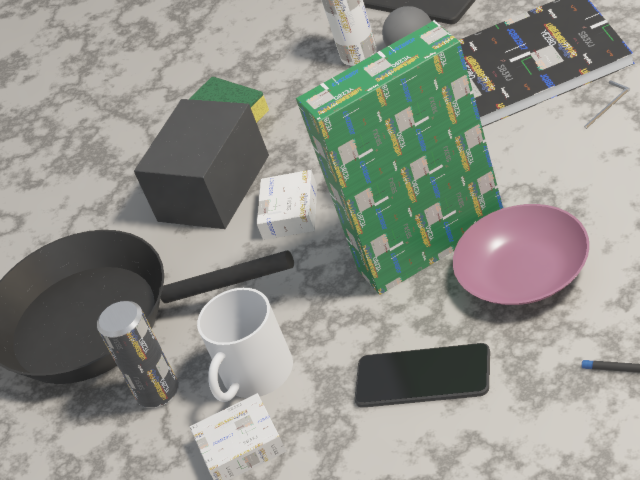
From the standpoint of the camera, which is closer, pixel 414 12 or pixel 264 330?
pixel 264 330

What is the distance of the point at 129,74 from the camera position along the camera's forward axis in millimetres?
2309

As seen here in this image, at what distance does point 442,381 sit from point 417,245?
188mm

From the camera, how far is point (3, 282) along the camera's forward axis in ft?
6.51

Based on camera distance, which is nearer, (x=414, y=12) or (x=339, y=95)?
(x=339, y=95)

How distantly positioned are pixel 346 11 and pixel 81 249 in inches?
18.73

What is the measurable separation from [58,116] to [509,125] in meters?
0.68

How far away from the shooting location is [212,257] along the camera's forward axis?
1977 mm

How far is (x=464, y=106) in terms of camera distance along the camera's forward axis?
175.3cm

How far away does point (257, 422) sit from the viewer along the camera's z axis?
1.72 meters

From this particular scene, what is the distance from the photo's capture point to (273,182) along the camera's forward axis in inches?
78.80

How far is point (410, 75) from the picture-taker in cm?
169.2

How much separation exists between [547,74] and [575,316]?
40.8cm

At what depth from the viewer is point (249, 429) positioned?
1718mm

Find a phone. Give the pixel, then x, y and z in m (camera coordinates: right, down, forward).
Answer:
[423,375], at (0.114, 0.149, 1.734)

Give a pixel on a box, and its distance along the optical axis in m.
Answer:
(403, 154), 1.749 m

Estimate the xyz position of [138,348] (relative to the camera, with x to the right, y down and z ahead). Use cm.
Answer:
(-20.2, 12.1, 175.0)

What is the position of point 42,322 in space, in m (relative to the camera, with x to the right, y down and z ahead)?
(-0.347, 0.103, 1.970)
